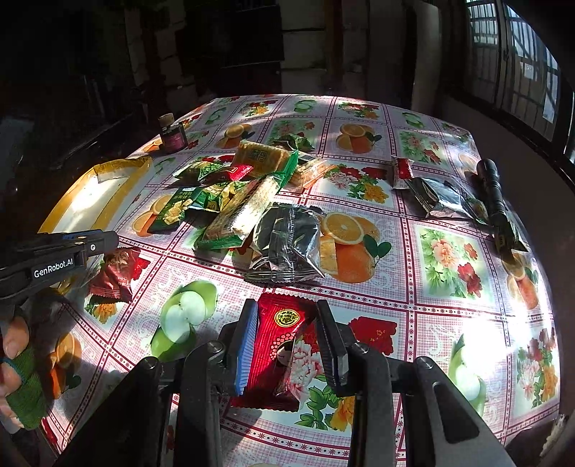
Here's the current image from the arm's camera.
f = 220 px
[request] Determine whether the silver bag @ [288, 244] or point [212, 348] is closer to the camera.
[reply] point [212, 348]
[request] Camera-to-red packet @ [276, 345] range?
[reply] 10.3 cm
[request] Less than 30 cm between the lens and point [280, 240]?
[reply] yes
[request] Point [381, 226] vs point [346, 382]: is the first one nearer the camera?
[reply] no
